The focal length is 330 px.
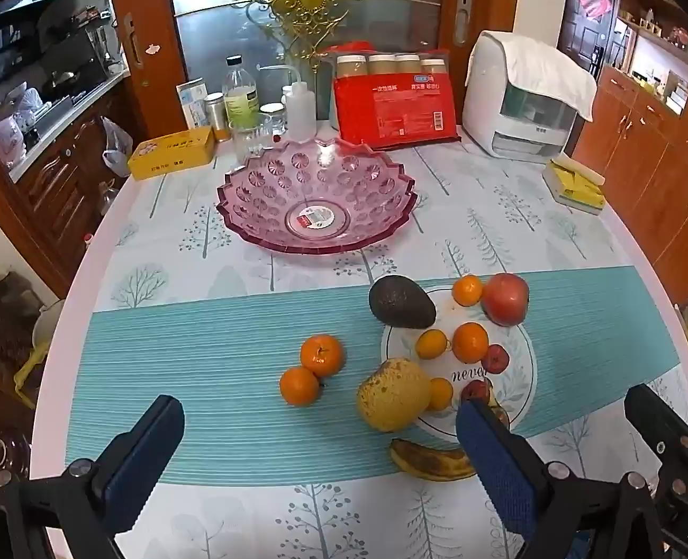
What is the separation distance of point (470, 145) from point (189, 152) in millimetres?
624

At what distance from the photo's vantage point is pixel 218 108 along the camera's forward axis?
1.982ft

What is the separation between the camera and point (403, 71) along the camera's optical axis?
555 mm

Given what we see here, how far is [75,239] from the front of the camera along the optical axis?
1152mm

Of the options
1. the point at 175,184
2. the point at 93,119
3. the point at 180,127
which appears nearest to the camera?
the point at 175,184

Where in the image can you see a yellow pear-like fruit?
(392, 394)

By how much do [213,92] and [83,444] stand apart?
2.476 feet

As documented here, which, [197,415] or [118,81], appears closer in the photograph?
[197,415]

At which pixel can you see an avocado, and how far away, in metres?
(400, 301), 0.344 metres

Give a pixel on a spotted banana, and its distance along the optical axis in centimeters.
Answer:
[430,462], 25.9 centimeters

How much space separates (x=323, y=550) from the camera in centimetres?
22.2

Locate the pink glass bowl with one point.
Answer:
(260,187)

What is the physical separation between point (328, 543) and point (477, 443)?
0.24m

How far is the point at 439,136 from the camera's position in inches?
25.40

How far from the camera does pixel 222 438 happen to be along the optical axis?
0.938 feet

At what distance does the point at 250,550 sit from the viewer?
216 mm

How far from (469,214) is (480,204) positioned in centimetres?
4.6

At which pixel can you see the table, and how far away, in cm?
(583, 224), 54.3 cm

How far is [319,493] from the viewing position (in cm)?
25.9

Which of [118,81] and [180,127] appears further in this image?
[118,81]

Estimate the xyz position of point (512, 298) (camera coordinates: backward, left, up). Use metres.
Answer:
(-0.349, -0.199, -0.018)

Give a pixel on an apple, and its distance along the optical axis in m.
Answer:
[506,299], 0.351 m

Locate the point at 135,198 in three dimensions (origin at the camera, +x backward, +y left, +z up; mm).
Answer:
(-539, 408, 172)
